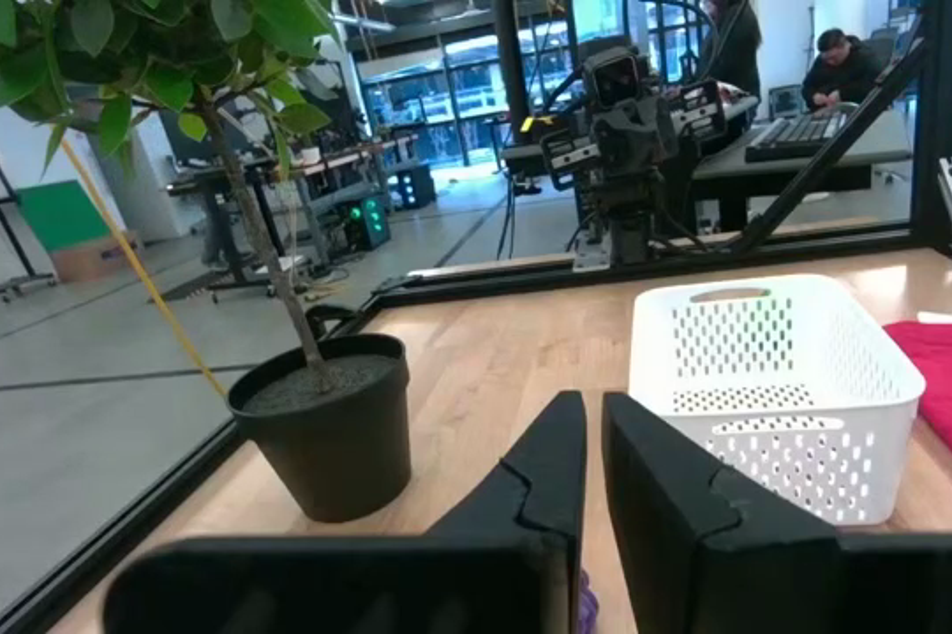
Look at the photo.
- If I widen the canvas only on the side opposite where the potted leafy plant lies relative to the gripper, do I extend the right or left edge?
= right
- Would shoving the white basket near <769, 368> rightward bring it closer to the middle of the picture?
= no
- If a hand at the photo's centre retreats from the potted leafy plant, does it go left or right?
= right
